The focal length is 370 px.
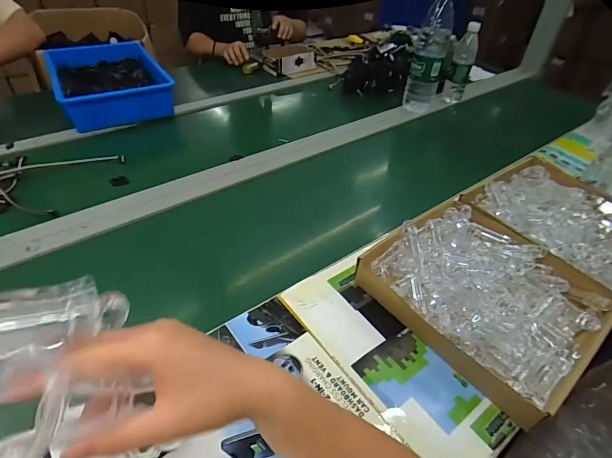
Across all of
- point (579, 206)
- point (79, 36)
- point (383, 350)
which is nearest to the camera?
point (383, 350)

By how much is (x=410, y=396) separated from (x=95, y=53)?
4.286 feet

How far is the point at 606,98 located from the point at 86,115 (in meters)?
1.43

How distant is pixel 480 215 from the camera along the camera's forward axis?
2.291 feet

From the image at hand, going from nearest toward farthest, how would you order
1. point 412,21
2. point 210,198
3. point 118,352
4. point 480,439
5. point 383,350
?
point 118,352 < point 480,439 < point 383,350 < point 210,198 < point 412,21

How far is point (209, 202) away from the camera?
94.4 cm

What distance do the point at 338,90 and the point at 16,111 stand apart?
107.4 centimetres

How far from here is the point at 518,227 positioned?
25.97 inches

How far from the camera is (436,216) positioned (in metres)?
0.68

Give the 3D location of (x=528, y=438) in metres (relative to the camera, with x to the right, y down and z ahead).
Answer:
(0.403, 0.378, 0.666)

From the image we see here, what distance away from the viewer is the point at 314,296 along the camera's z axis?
583 mm

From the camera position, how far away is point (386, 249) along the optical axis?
2.033 feet

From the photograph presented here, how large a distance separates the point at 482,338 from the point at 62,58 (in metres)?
1.33

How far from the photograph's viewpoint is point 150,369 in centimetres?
23.8

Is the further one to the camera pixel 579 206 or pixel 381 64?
pixel 381 64

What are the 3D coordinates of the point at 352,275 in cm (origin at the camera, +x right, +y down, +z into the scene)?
(7.7, 7.6, 61.0)

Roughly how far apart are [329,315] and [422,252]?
17.3cm

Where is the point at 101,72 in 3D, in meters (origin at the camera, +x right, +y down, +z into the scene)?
(-0.656, -0.502, 1.184)

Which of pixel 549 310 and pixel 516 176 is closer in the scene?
pixel 549 310

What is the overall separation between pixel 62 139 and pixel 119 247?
287 mm

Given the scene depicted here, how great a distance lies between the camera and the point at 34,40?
114.6 centimetres

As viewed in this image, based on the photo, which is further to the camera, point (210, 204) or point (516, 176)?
point (210, 204)

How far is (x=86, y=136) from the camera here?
0.91 metres
